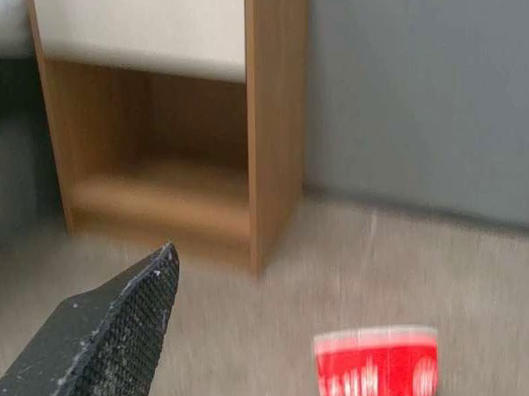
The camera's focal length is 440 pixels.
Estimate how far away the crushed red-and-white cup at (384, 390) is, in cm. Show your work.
Physical size: about 14.6 cm
Edge pixels: (319, 394), (436, 387)
Size in pixels = sqrt((436 - 319)^2 + (394 - 387)^2) = 117 px
Depth = focal length * physical size / size in pixels = 440 * 14.6 / 117 = 54.9 cm
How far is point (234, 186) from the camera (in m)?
0.885
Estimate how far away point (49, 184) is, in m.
0.848
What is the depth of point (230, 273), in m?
0.754
